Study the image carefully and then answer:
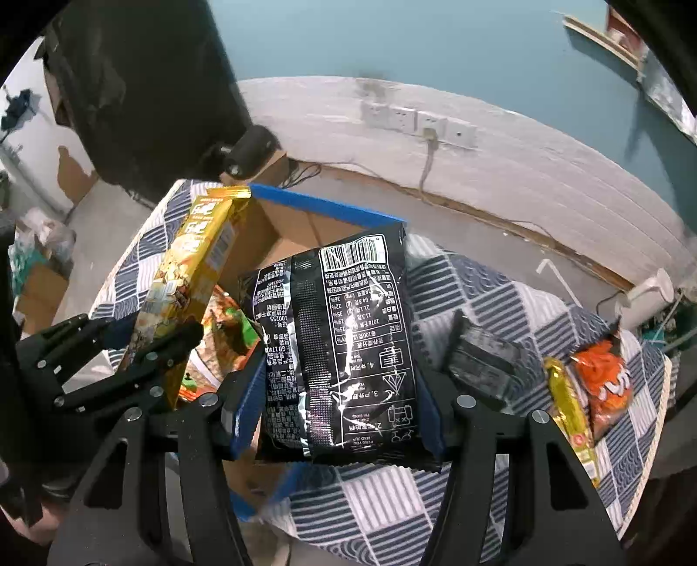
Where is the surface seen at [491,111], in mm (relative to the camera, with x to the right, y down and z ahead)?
(394, -436, 501)

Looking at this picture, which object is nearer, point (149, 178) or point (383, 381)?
point (383, 381)

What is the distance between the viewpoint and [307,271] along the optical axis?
114mm

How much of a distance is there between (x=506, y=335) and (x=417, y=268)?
149 millimetres

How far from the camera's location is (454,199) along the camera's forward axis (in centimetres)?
82.7

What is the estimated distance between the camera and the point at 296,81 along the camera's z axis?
27.11 inches

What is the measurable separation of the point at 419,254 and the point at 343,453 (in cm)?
30.0

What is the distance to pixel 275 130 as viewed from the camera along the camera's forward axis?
3.066ft

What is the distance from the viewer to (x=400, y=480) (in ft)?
0.763

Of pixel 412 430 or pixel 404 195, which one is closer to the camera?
pixel 412 430

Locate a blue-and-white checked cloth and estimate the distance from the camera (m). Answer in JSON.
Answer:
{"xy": [370, 510], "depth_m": 0.215}

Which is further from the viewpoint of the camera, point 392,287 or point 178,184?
point 178,184

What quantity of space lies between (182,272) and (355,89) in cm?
76.3

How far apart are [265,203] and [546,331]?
427mm

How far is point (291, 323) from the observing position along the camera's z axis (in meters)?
0.107

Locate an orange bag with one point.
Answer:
(603, 383)

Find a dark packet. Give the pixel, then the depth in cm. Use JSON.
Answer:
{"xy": [484, 362], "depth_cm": 26.4}

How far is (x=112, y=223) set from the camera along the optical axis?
1.213 metres

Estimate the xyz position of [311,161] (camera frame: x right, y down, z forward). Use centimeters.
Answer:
(-10.6, -48.9, 101.2)

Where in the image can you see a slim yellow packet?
(571, 409)

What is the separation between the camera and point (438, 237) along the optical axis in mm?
821
